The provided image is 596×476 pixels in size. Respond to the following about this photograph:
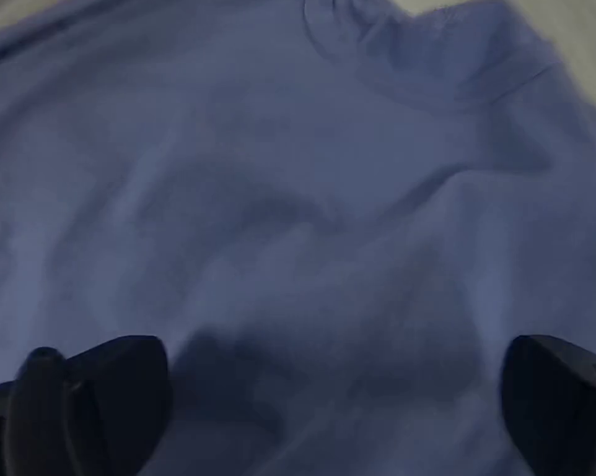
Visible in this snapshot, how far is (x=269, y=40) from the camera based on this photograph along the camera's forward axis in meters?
0.170

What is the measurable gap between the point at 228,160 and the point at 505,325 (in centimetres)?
14.3

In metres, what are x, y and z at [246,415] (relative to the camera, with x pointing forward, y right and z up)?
(0.126, -0.021, -0.069)

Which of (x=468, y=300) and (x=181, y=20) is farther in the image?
(x=181, y=20)

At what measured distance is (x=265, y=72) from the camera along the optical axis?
17.8 centimetres

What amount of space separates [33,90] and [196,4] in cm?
10.9

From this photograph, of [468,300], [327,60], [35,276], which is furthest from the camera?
[327,60]

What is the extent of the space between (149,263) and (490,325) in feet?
0.475

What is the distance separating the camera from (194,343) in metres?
0.132

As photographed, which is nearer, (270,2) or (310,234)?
(310,234)

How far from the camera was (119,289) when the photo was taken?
0.132 meters

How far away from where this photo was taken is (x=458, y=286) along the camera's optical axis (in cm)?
14.5

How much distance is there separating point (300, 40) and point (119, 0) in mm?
128

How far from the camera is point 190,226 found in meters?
0.136

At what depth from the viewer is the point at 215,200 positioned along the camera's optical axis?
5.42 inches

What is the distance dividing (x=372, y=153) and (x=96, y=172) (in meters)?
0.128

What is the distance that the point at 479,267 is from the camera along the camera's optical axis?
5.76 inches

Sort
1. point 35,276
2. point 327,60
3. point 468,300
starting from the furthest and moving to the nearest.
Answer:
1. point 327,60
2. point 468,300
3. point 35,276

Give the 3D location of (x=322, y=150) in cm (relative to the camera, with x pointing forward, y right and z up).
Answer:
(16.3, 1.1, 4.1)

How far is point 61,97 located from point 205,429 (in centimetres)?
17.7

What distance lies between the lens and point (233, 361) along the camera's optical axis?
0.132 metres

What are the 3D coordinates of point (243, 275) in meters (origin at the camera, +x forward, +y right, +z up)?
(0.137, -0.021, -0.015)
